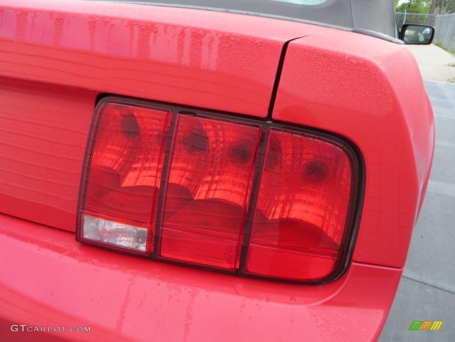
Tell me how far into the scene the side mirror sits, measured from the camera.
3.75 meters
